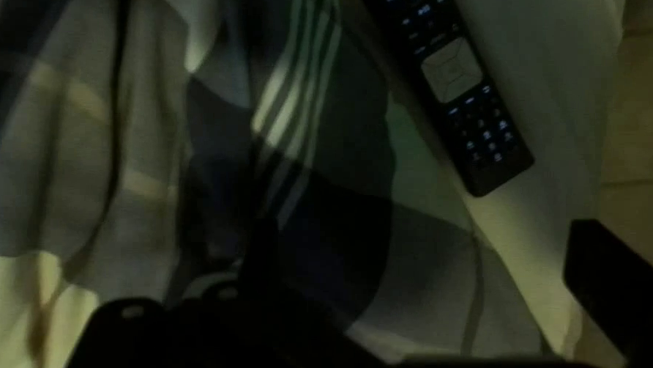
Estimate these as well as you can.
Operator: Report the depth value at the black remote control at pixel (441, 59). (in centimeters) Return JSON.
Robot: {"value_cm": 34}
Operator: How far away does point (25, 152) sit from the point where this was shot (centimeters)? Return JSON.
Robot: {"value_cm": 23}
Operator: distance camera point (7, 77)
(in centimeters) Return JSON.
Robot: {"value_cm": 23}
Operator: Between point (562, 200) and point (170, 189), which is further from where the shot was taken? Return JSON.
Robot: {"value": "point (562, 200)"}
Operator: What is the depth value of point (217, 108) (centimeters)? Return JSON.
Robot: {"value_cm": 24}
Operator: Depth reading at point (55, 166) (centimeters)? Return JSON.
Robot: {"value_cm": 24}
Operator: Q: distance between point (170, 189) and the black remote control at pixel (441, 59) (centimeters)? Return JSON.
Robot: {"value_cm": 19}
